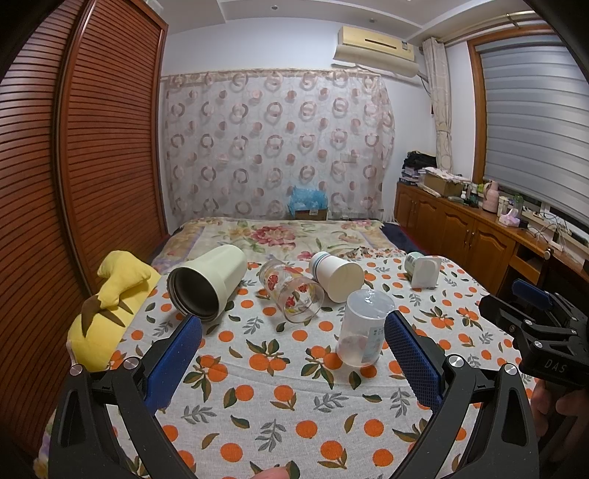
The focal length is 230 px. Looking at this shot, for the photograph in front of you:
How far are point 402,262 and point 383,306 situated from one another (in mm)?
300

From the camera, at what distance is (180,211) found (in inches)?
83.83

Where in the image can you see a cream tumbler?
(207, 281)

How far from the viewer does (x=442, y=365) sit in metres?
0.061

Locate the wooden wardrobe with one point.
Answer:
(73, 165)

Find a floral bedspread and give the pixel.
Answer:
(287, 235)

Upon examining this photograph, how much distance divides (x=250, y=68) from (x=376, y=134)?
139.7 centimetres

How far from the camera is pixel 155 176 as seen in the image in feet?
3.621

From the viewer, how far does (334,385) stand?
0.692ft

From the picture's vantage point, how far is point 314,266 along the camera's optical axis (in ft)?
1.266

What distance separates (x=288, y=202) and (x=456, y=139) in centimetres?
186.7

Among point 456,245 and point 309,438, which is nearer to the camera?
point 309,438

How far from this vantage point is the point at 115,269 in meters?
0.459

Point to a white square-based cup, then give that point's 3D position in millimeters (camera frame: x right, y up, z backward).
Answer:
[423,270], at (244, -57, -379)

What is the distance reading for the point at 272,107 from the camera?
6.156ft

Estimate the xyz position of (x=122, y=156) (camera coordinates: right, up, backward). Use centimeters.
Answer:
(-78.2, 39.4, -76.8)

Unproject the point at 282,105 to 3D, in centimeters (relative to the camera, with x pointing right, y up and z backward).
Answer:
(-10.8, 126.6, -187.7)

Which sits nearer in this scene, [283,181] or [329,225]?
[329,225]

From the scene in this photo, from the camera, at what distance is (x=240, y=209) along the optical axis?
7.234 feet

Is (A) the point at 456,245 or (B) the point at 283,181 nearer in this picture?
(A) the point at 456,245

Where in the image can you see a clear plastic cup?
[362, 329]

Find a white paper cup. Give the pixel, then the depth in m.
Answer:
(337,276), 0.335 m

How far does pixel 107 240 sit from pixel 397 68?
2.718 meters
